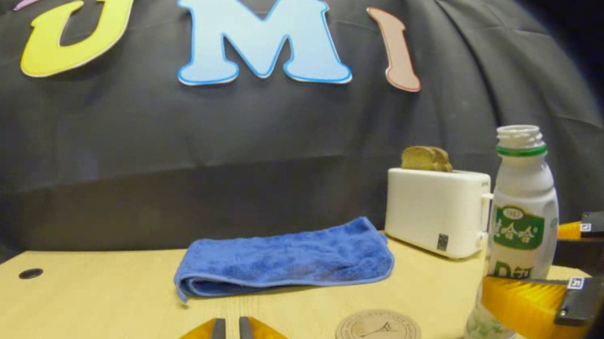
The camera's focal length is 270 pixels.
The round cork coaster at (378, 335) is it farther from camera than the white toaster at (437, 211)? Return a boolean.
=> false
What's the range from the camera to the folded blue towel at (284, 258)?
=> About 15.8 inches from the camera.
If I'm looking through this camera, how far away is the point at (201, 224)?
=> Approximately 21.3 inches.
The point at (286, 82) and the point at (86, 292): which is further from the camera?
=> The point at (286, 82) is deeper.
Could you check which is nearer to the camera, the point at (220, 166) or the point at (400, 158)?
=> the point at (220, 166)
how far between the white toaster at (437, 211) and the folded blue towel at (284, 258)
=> Just about 12.4 inches.
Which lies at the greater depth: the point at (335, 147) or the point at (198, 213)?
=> The point at (335, 147) is more distant.
